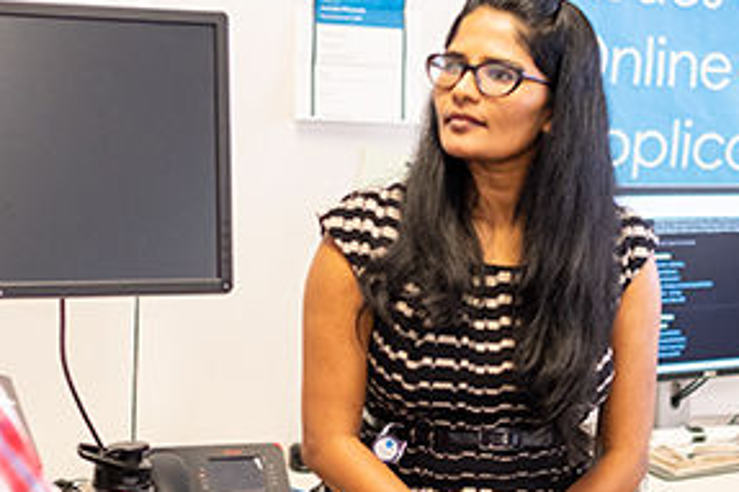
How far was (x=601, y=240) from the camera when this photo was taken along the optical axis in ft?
5.74

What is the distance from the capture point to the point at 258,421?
7.10ft

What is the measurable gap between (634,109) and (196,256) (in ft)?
3.00

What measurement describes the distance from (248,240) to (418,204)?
0.45m

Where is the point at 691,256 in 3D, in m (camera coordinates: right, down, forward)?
(0.49, 0.01, 2.24)

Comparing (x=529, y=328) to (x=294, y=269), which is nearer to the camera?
(x=529, y=328)

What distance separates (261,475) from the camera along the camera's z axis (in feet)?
5.91

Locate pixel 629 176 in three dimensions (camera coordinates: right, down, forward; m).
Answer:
(0.42, -0.11, 2.41)

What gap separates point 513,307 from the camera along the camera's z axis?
67.4 inches

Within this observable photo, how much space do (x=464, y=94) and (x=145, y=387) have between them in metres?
0.68

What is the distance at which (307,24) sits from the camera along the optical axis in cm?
211

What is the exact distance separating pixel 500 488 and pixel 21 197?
24.7 inches

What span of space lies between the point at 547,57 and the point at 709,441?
933 millimetres

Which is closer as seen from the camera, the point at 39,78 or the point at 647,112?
the point at 39,78

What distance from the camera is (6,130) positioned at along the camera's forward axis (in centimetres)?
167

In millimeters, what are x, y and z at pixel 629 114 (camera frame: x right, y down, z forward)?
(417, -211, 2386)

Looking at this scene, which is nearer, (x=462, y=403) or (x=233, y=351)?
(x=462, y=403)

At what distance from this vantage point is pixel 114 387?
6.84 ft

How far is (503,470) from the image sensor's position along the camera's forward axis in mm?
1737

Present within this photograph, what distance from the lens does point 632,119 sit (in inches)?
94.1

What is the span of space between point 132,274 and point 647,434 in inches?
25.1
